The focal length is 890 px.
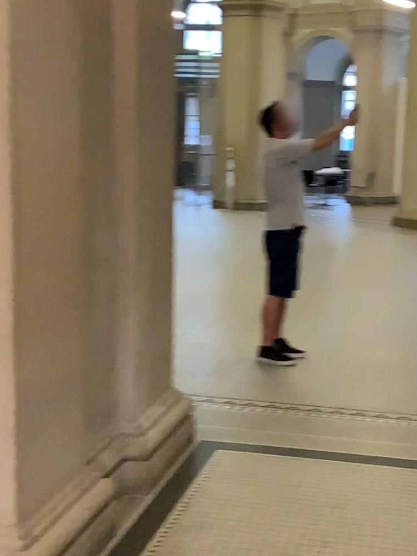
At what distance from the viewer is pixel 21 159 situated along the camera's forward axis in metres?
2.68

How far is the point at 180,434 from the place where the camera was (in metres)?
4.14

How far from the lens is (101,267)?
3.55 meters

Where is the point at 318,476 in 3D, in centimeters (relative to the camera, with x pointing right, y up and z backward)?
(49, -89, -396)

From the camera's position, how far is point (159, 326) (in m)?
4.25

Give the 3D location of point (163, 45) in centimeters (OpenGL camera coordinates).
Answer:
(-19, 100, -386)

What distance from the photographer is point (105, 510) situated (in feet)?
11.0

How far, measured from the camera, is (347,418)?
472cm

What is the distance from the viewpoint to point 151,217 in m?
3.97

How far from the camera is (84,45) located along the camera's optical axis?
10.8ft

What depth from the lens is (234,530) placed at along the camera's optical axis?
341 cm

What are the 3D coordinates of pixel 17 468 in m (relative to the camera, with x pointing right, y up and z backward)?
(-0.59, -0.59, -2.82)
